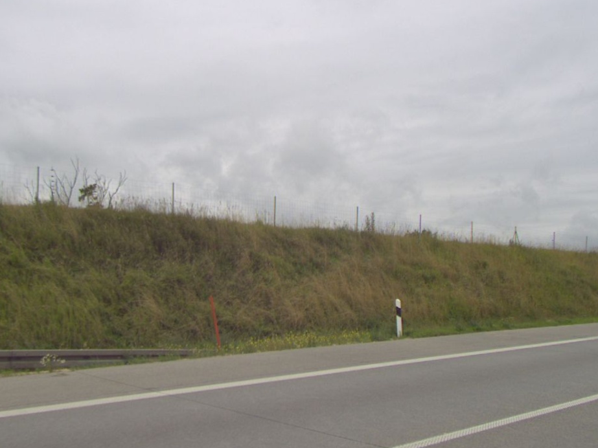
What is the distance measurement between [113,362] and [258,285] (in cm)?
934

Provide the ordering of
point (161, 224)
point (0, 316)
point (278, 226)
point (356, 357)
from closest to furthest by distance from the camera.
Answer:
point (356, 357) → point (0, 316) → point (161, 224) → point (278, 226)

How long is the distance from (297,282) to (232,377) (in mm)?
12363

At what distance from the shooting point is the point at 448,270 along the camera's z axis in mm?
30262

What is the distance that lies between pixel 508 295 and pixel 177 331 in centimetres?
1914

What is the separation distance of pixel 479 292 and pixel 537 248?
12792 millimetres

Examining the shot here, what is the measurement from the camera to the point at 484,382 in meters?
9.91

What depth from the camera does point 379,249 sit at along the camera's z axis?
95.0 feet

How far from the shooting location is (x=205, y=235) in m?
21.9

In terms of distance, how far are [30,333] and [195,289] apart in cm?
559

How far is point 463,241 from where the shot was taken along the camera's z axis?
116 feet

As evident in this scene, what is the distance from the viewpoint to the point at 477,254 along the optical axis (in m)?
34.5

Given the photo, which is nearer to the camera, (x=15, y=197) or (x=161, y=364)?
(x=161, y=364)

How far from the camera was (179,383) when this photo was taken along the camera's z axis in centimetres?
920

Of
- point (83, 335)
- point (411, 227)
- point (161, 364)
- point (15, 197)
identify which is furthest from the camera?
point (411, 227)

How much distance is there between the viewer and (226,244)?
73.3ft

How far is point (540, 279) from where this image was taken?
35.5m

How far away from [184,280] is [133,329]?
2955 millimetres

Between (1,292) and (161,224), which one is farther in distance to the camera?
(161,224)

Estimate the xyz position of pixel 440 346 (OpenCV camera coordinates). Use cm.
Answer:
(329, 277, 1536)

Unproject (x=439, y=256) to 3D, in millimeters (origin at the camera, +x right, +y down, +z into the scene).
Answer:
(6558, 1513, 31372)

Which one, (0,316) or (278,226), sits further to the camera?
(278,226)

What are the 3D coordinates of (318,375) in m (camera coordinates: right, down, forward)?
(0.31, 2.35, 10.32)
